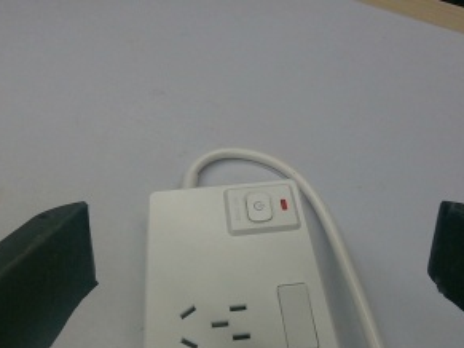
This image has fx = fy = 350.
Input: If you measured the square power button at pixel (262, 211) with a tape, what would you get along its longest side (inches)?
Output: 1.5 in
